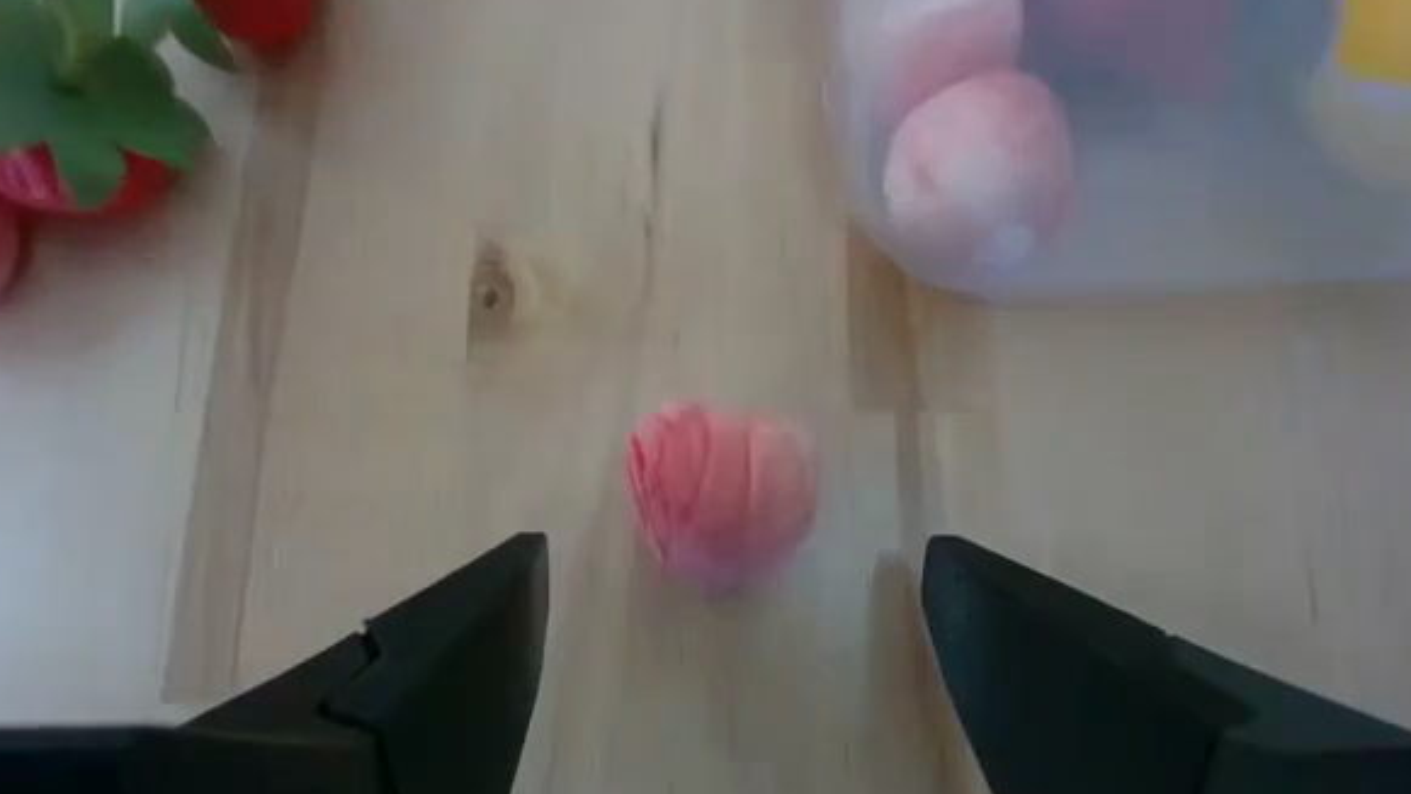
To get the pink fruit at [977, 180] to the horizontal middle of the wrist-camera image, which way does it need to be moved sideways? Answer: left
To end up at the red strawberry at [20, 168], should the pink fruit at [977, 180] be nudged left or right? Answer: left
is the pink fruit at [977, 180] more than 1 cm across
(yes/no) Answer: yes
